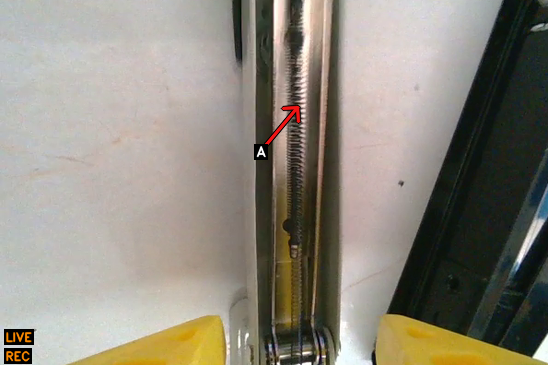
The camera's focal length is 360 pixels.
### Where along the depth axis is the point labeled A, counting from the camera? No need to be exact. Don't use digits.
Nine centimetres

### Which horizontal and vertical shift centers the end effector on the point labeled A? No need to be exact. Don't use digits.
Left by zero centimetres, up by five centimetres

